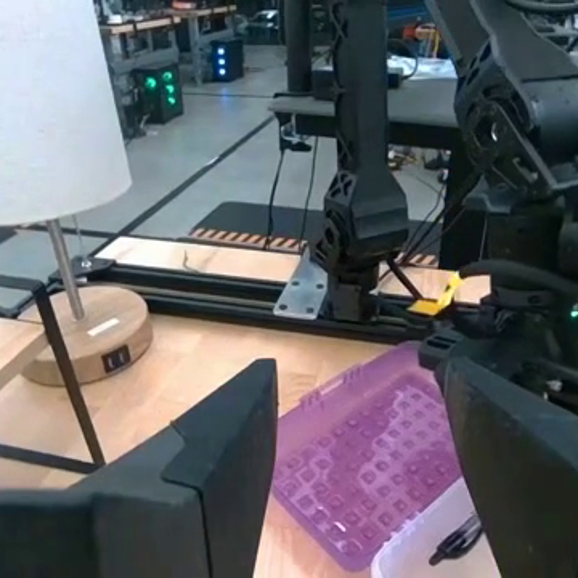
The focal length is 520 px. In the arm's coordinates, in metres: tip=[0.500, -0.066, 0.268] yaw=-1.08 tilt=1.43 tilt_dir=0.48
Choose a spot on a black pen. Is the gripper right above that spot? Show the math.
Black pen: at (458, 545)
Where the gripper would land: below the picture
Error right in the picture ~ 0.088 m
Error up in the picture ~ 0.141 m
Picture right, in the arm's axes = (cos(yaw), sin(yaw)) = (cos(-1.08), sin(-1.08)) = (0.471, -0.882)
Picture up, in the arm's axes = (-sin(yaw), cos(yaw)) = (0.882, 0.471)
Move = error right * picture right + error up * picture up = 0.088 * (0.471, -0.882) + 0.141 * (0.882, 0.471) = (0.166, -0.011) m
Goal = tip + move = (0.500, -0.066) + (0.166, -0.011) = (0.666, -0.077) m
Distance to move = sqrt(0.166**2 + (-0.011)**2) = 0.166 m
Lined up (within 0.02 m)? 0.166 >= 0.02, so no
